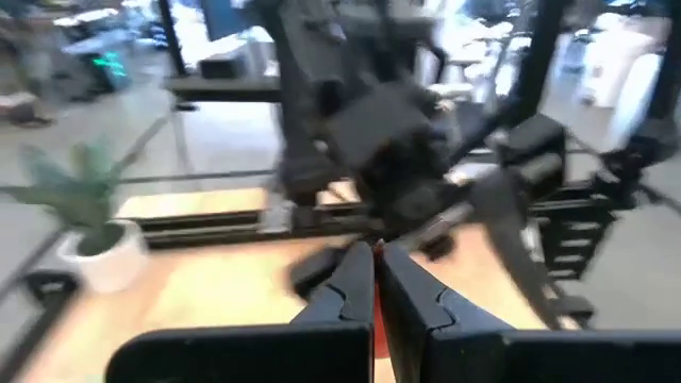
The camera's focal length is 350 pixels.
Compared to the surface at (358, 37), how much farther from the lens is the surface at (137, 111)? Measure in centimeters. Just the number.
344.7

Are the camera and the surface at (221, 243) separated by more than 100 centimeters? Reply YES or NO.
NO

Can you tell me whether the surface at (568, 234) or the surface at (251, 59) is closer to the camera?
surface at (568, 234)

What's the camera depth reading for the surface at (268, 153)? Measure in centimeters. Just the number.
266.8

